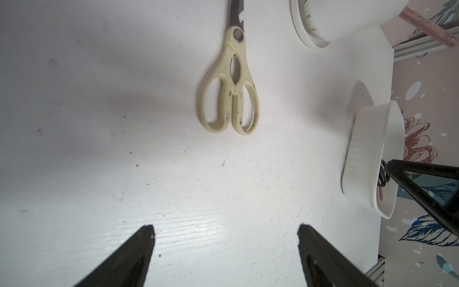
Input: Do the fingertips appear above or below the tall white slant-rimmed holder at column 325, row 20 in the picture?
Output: The fingertips appear below the tall white slant-rimmed holder at column 325, row 20 in the picture.
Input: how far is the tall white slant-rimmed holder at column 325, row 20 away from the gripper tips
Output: 12.0 inches from the fingertips.
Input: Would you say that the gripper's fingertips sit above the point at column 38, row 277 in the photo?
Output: Yes.
